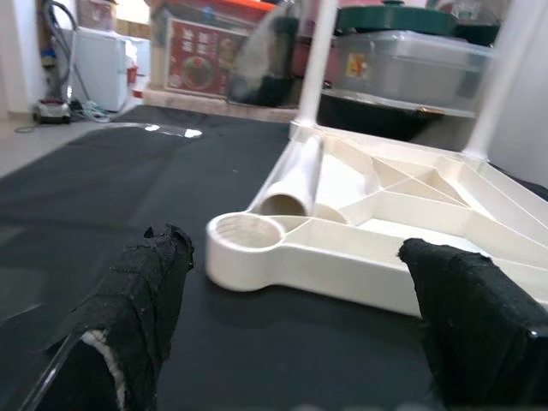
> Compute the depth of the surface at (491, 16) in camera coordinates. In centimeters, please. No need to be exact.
82
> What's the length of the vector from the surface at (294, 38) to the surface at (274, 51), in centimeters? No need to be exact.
9
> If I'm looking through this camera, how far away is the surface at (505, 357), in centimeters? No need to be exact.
6
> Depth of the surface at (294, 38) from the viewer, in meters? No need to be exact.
1.08
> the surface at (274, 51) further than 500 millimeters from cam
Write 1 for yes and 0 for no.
1
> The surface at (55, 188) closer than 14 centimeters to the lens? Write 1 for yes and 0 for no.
0
